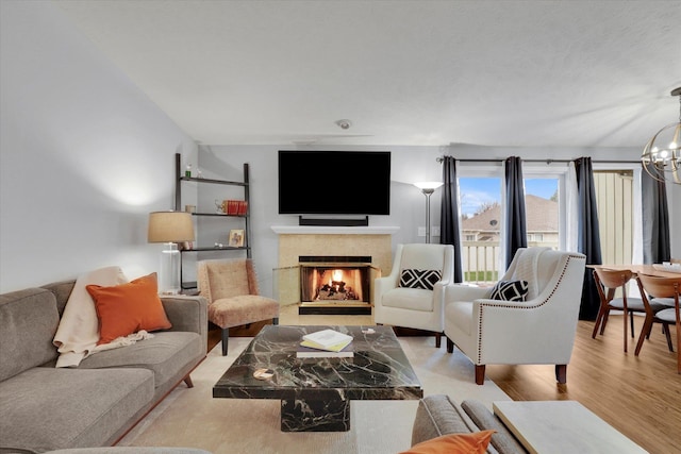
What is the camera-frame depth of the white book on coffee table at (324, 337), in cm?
212.3
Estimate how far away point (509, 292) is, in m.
2.770
